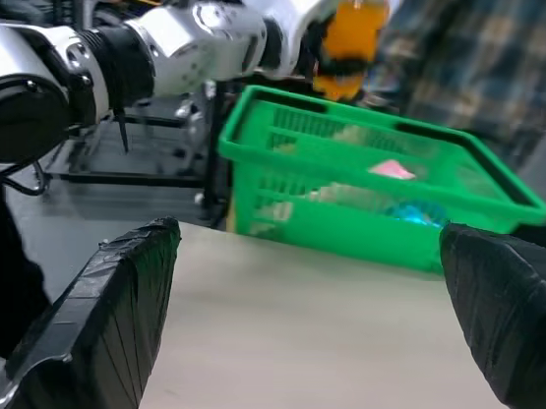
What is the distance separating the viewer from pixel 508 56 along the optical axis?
78.9 centimetres

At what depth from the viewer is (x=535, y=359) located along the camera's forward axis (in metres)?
0.06

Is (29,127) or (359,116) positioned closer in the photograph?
(29,127)

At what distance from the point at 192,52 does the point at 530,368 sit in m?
0.30

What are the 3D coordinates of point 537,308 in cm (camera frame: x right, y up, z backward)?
(4.3, -1.7, -6.3)

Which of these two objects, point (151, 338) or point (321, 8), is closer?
point (151, 338)

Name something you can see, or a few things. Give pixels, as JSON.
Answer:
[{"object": "bottle", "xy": [352, 30]}, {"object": "green basket", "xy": [372, 226]}]

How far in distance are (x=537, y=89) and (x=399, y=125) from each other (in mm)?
374

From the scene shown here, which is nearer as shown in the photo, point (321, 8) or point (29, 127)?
point (29, 127)

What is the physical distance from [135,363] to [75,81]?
0.24 meters

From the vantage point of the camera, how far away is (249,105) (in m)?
0.62

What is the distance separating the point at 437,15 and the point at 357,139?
32.8 centimetres

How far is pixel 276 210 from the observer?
494 millimetres

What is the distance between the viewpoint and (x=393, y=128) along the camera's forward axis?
0.69m

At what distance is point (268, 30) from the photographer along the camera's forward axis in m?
0.35

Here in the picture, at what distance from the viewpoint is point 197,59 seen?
0.31m

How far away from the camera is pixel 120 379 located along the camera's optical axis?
64 mm

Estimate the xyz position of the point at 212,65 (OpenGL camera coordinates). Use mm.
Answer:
(-51, 117, -324)
